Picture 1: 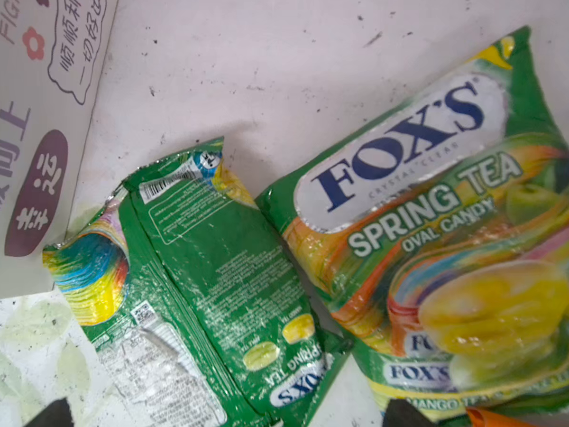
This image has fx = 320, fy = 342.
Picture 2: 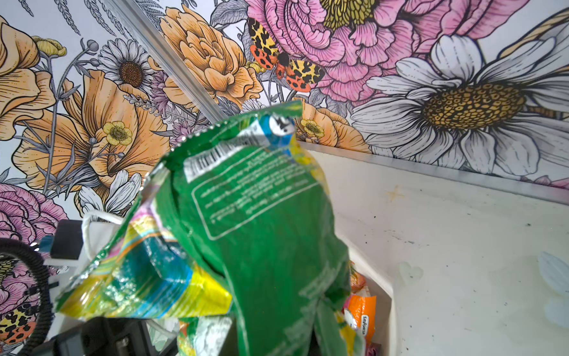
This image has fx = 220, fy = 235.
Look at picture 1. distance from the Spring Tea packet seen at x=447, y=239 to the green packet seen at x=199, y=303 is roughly 4.4 in
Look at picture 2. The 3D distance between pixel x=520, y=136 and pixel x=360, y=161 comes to 9.1 in.
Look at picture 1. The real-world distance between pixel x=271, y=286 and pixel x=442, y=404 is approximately 3.4 in.
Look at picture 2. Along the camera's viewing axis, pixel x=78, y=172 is 18.3 in out.
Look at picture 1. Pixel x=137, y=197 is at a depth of 6.3 in.
